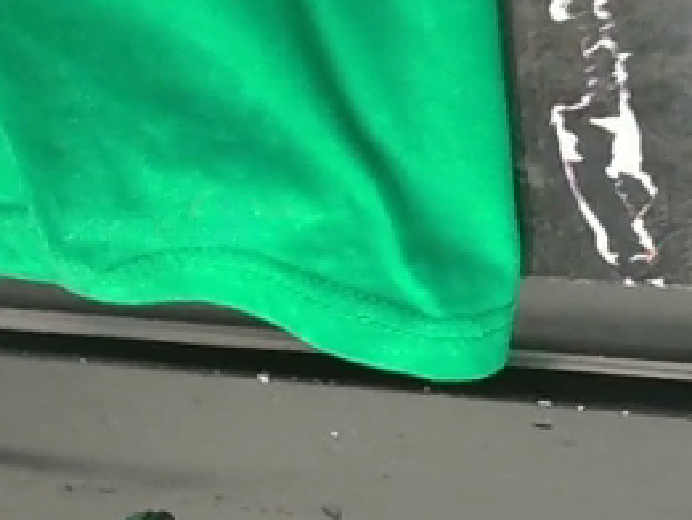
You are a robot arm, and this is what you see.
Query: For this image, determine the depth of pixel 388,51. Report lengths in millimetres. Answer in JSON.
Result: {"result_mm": 221}
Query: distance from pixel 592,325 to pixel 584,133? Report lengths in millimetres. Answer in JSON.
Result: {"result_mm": 61}
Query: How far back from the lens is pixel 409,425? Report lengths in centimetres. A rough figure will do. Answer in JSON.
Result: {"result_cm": 31}
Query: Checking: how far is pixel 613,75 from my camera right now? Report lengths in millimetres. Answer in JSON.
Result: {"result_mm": 221}
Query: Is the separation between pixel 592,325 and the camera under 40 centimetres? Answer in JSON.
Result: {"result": true}
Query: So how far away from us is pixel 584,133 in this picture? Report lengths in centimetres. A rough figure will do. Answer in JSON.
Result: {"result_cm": 23}
